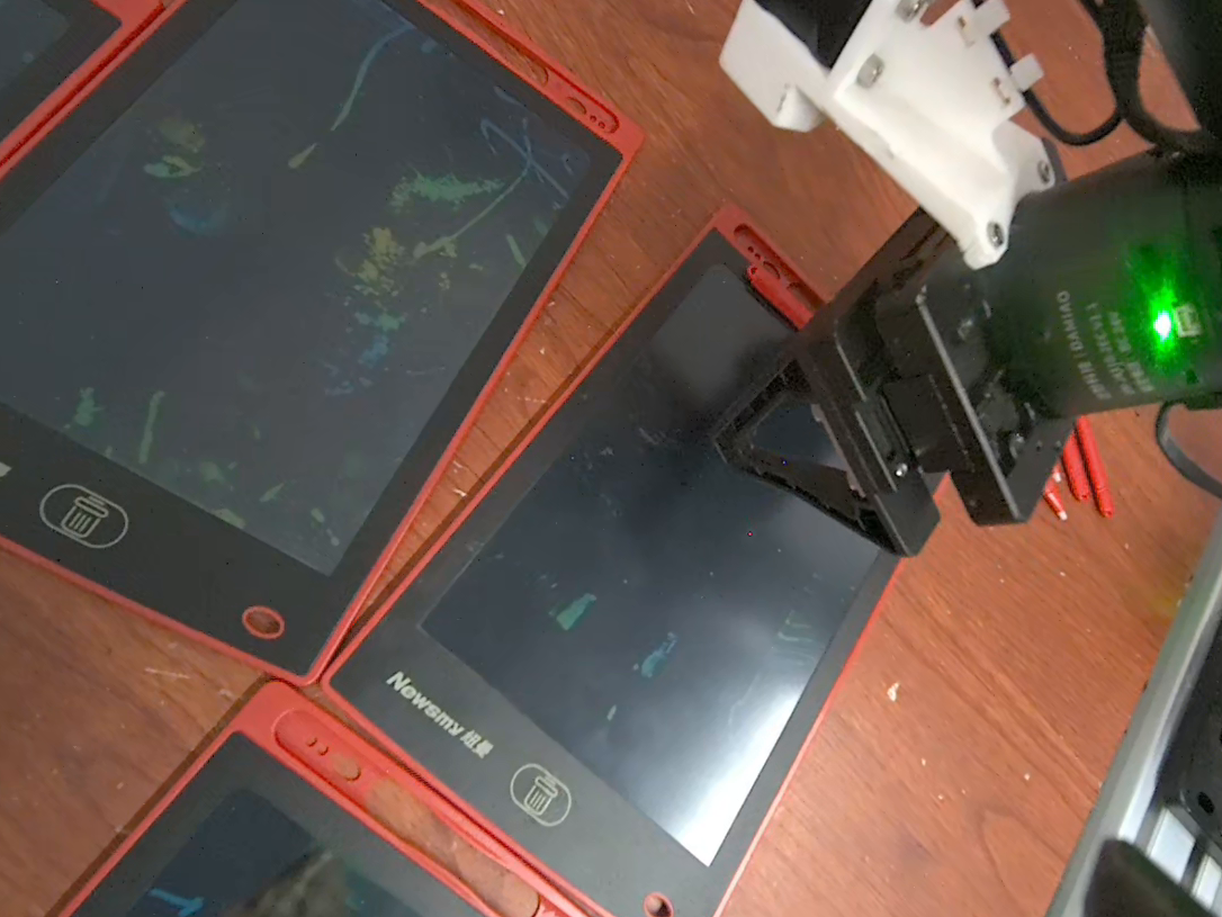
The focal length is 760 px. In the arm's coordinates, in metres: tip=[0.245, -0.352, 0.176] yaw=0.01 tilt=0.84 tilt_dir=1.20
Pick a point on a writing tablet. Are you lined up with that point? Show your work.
Writing tablet: pixel (600, 659)
Going straight down, the gripper lands at: (529, 756)
Gap right in the image ≈ 0.020 m
Gap up in the image ≈ 0.027 m
Image right, in the arm's axes = (cos(yaw), sin(yaw)) = (cos(0.01), sin(0.01)) = (1.000, 0.010)
Image up, in the arm's axes = (-sin(yaw), cos(yaw)) = (-0.010, 1.000)
Move = gap right × image right + gap up × image up = 0.020 × (1.000, 0.010) + 0.027 × (-0.010, 1.000) = (0.020, 0.027) m
Goal = tip + move = (0.245, -0.352) + (0.020, 0.027) = (0.265, -0.325) m
Length of the move = √(0.020² + 0.027²) = 0.034 m
Lined up (within 0.02 m)? 0.034 ≥ 0.02, so no
